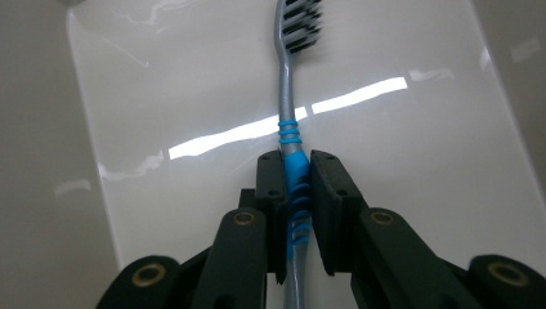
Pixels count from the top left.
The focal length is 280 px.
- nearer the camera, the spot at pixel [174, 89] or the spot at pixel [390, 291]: the spot at pixel [390, 291]
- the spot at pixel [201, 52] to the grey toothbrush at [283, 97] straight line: 1.7 inches
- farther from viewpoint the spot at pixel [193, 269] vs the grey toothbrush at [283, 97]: the grey toothbrush at [283, 97]
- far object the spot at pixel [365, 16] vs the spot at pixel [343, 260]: the spot at pixel [365, 16]
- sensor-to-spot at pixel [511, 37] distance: 4.0 inches
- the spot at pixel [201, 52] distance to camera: 4.9 inches
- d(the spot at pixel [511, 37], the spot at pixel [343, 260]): 4.0 inches
